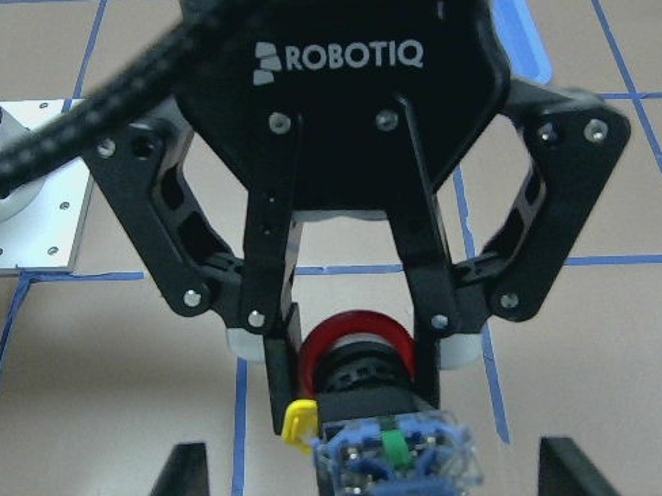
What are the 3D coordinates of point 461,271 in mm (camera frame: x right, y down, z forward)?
(37, 7, 178)

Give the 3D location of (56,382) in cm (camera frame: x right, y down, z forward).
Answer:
(-26.9, 13.2, 61.6)

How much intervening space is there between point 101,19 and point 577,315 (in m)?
0.765

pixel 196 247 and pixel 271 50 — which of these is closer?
pixel 271 50

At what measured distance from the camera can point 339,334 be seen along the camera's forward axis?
0.622 ft

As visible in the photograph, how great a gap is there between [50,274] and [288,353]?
574 mm

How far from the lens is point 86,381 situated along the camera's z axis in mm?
616

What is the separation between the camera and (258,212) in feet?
0.536

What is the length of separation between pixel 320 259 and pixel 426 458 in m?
0.540

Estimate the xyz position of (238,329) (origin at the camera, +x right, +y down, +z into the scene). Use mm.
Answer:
(-27, 24, 184)

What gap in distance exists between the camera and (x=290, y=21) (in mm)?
138

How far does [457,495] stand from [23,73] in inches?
35.41

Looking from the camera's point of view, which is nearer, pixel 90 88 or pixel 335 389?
pixel 335 389

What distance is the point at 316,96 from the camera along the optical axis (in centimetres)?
14.7

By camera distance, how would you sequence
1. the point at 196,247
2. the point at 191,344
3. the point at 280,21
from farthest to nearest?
the point at 191,344, the point at 196,247, the point at 280,21

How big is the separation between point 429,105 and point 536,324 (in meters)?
0.529

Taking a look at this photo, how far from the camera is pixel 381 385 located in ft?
0.554

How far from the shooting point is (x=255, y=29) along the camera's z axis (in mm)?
140

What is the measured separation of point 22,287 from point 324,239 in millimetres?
330

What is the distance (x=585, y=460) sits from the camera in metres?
0.138

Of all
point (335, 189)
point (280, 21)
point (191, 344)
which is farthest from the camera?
point (191, 344)

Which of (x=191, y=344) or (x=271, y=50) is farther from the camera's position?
(x=191, y=344)

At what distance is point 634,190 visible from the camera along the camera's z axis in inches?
28.07
